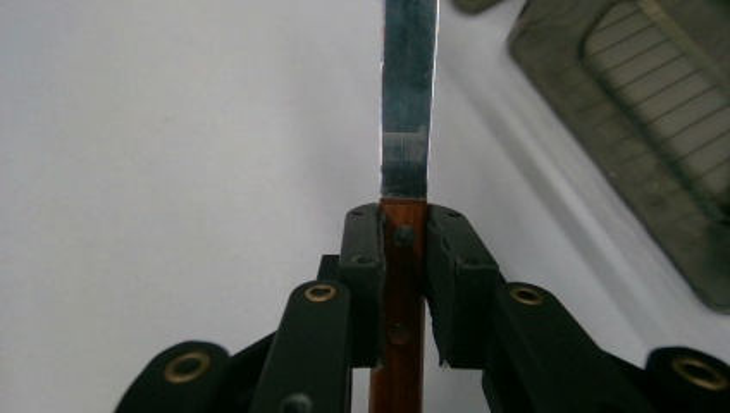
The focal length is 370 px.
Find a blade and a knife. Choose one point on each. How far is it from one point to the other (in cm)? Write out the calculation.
Blade: at (402, 57), depth ≈ 8.3 cm
Knife: at (408, 33), depth ≈ 8.2 cm
Offset in the image plane ≈ 0.5 cm
Depth offset = 8.3 - 8.2 = 0.1 cm
Total distance = sqrt(offset in the image plane^2 + depth offset^2) = sqrt(0.5^2 + 0.1^2) = 0.5 cm
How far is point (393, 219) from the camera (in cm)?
8.8
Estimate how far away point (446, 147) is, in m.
0.164
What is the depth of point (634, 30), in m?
0.179
